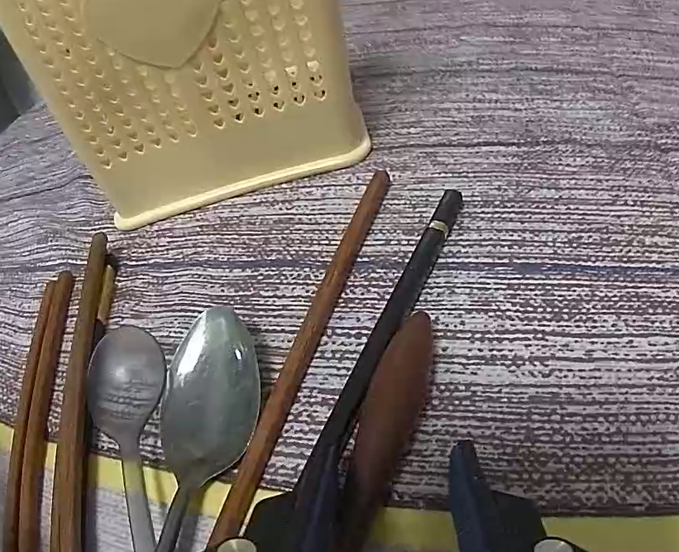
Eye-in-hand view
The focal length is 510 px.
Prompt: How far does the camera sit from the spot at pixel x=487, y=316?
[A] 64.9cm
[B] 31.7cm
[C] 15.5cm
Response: [C] 15.5cm

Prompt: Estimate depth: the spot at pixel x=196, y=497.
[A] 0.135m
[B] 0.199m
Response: [A] 0.135m

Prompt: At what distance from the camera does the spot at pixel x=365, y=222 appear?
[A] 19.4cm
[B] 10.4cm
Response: [A] 19.4cm

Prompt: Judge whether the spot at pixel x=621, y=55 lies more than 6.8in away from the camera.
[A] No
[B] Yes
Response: [B] Yes

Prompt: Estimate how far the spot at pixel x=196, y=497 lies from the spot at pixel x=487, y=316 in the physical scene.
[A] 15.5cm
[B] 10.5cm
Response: [B] 10.5cm

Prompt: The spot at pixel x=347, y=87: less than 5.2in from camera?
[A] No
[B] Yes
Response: [A] No

